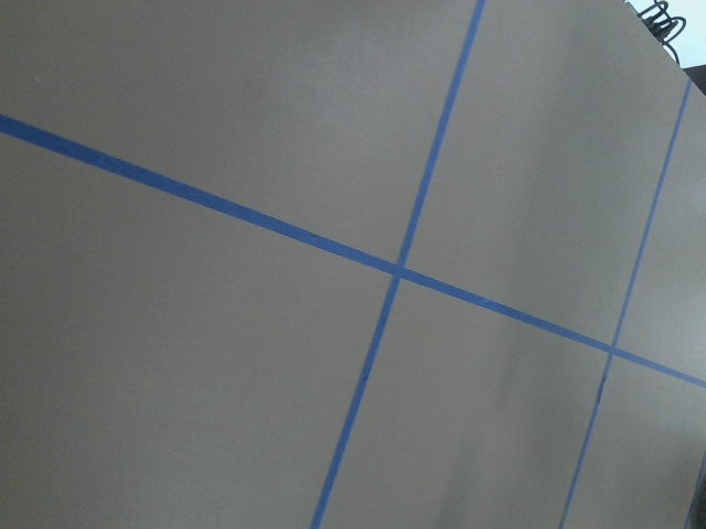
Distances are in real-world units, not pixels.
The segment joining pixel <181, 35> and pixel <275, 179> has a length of 0.115 m.
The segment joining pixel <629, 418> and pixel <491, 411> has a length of 0.306 m.
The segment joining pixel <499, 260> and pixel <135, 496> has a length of 0.395 m.
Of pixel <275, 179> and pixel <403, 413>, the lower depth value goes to pixel <275, 179>.
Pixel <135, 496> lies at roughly 0.362 m from the camera.
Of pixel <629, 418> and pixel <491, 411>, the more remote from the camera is pixel <629, 418>.
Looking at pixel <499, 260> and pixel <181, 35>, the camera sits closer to pixel <181, 35>.
